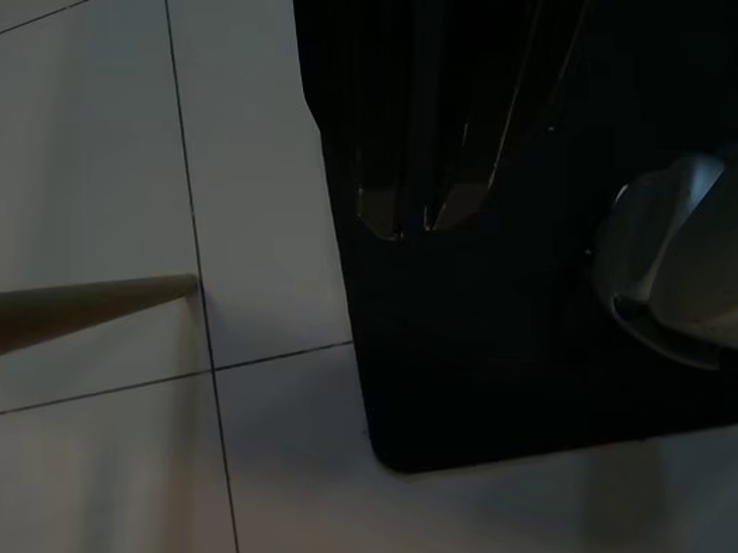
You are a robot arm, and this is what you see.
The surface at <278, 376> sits 24.0 inches from the camera.
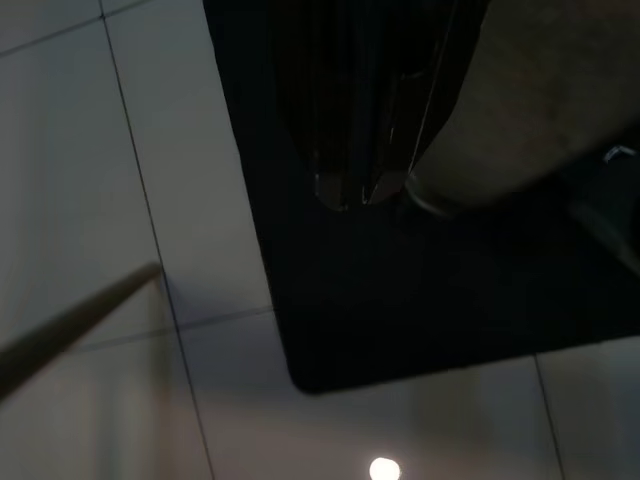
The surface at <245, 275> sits 24.7 inches from the camera.
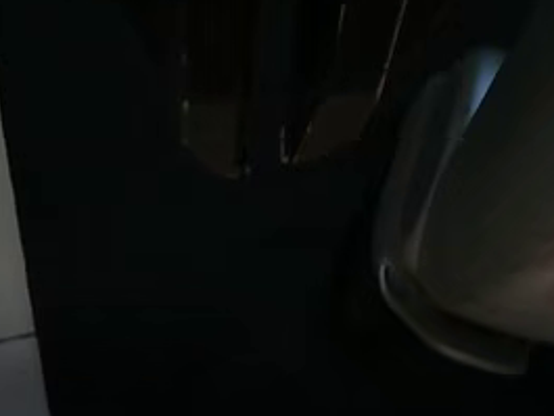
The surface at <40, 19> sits 23.6 inches from the camera.
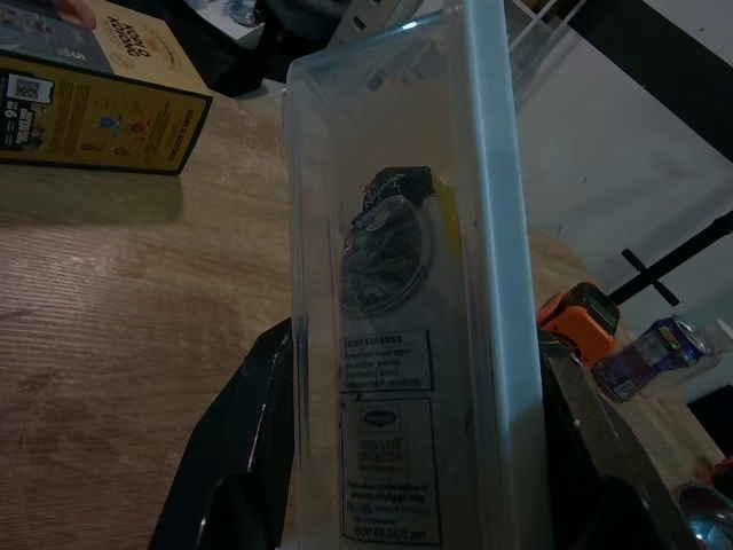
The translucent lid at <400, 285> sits 3.6 inches from the camera.
